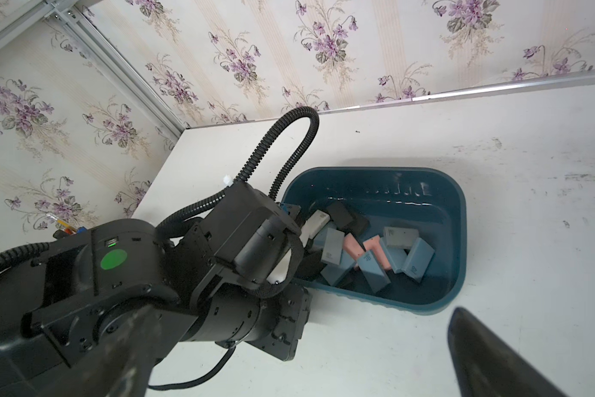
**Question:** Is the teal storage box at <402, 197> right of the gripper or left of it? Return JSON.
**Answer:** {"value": "right"}

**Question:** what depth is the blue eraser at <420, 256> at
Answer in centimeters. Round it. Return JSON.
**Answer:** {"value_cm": 36}

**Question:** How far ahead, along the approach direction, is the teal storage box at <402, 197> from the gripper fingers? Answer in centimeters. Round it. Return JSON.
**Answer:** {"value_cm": 29}

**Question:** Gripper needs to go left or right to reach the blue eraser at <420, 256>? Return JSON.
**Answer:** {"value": "right"}

